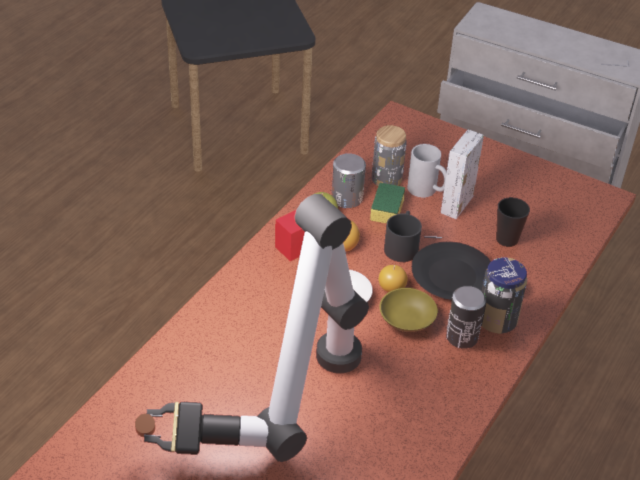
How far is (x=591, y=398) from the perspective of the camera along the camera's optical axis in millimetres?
3108

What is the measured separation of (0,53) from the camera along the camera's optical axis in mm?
4258

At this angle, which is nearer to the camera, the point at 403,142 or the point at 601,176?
the point at 403,142

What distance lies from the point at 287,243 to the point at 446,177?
39.5 cm

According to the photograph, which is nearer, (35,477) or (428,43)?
(35,477)

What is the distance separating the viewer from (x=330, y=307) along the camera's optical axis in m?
2.095

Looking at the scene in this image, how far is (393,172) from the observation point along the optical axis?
2.581 meters

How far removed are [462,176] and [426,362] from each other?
1.534ft

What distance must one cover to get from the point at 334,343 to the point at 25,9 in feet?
9.435

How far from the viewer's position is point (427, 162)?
253.1 cm

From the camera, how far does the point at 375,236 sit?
2.495m

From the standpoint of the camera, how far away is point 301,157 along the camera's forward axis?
12.655 feet

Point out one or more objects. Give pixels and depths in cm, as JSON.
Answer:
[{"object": "plate", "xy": [449, 268], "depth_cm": 242.2}, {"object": "bowl", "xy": [408, 309], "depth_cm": 232.5}]

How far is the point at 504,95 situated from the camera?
137.68 inches

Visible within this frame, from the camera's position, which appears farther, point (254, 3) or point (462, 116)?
point (254, 3)

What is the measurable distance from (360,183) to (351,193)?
0.031 meters

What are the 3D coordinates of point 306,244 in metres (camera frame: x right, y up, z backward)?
(-0.023, -0.008, -1.919)

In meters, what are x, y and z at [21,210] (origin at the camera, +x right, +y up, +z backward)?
(-0.971, 0.096, -3.597)
